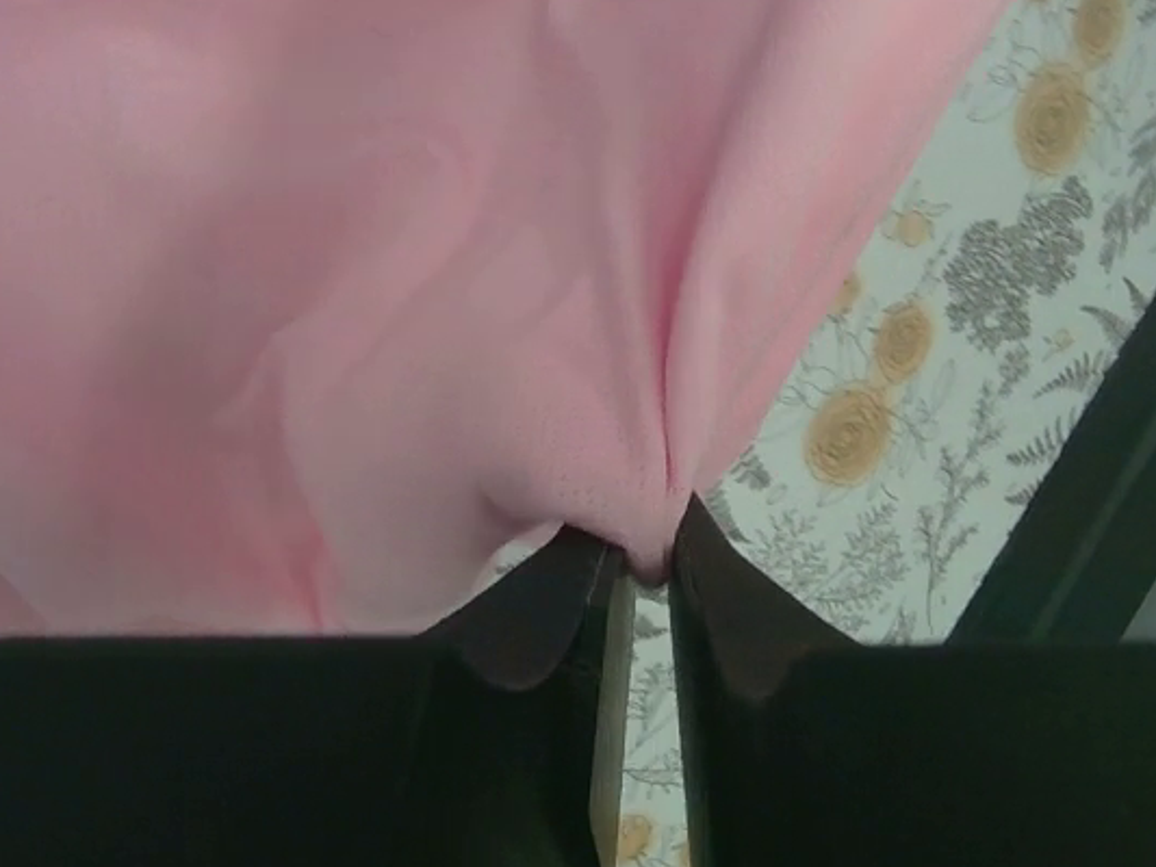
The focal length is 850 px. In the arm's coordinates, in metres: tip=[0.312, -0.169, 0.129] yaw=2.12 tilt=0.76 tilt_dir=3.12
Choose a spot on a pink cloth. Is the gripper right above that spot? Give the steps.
Pink cloth: pixel (432, 200)
Going straight down, the gripper lands at: (472, 366)
Error right in the picture ≈ -0.013 m
Error up in the picture ≈ 0.048 m
Picture right, in the arm's axes = (cos(yaw), sin(yaw)) = (cos(2.12), sin(2.12)) = (-0.522, 0.853)
Picture up, in the arm's axes = (-sin(yaw), cos(yaw)) = (-0.853, -0.522)
Move = error right × picture right + error up × picture up = -0.013 × (-0.522, 0.853) + 0.048 × (-0.853, -0.522) = (-0.034, -0.036) m
New position = tip + move = (0.312, -0.169) + (-0.034, -0.036) = (0.278, -0.205) m
Distance to move = √((-0.034)² + (-0.036)²) = 0.050 m
Lined up (within 0.02 m)? 0.050 ≥ 0.02, so no
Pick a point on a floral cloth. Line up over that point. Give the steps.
Floral cloth: pixel (1107, 107)
Going straight down, the gripper lands at: (472, 366)
Error right in the picture ≈ 0.263 m
Error up in the picture ≈ 0.082 m
Picture right, in the arm's axes = (cos(yaw), sin(yaw)) = (cos(2.12), sin(2.12)) = (-0.522, 0.853)
Picture up, in the arm's axes = (-sin(yaw), cos(yaw)) = (-0.853, -0.522)
Move = error right × picture right + error up × picture up = 0.263 × (-0.522, 0.853) + 0.082 × (-0.853, -0.522) = (-0.207, 0.182) m
New position = tip + move = (0.312, -0.169) + (-0.207, 0.182) = (0.105, 0.013) m
Distance to move = √((-0.207)² + 0.182²) = 0.276 m
Already lined up (within 0.02 m)? 0.276 ≥ 0.02, so no
